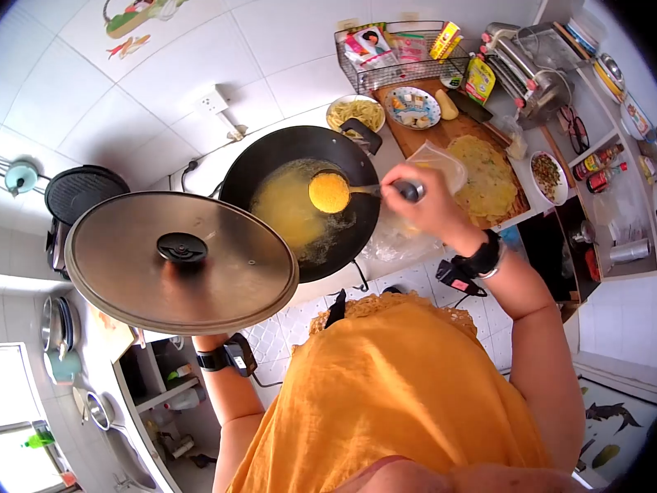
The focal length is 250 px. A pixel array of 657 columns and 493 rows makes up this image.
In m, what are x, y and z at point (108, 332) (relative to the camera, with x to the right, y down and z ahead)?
(-0.928, 0.362, 0.716)

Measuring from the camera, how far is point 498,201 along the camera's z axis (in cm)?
62.8

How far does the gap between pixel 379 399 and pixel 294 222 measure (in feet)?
1.445

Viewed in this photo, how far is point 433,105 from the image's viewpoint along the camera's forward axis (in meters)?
0.680

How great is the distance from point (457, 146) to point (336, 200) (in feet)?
1.528

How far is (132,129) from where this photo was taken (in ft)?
1.709

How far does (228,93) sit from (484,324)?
1629mm

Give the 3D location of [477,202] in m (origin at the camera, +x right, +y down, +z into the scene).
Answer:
(0.430, -0.127, 0.626)

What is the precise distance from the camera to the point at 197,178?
2.533 feet

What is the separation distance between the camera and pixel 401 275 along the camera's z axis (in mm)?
1361

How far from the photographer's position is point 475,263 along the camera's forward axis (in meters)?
0.309

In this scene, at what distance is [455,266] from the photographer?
31.2cm

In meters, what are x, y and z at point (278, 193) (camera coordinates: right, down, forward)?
(-0.119, -0.129, 0.598)

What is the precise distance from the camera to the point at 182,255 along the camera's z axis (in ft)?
1.039

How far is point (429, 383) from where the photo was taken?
0.660 ft

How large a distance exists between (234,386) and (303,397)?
15.4 centimetres
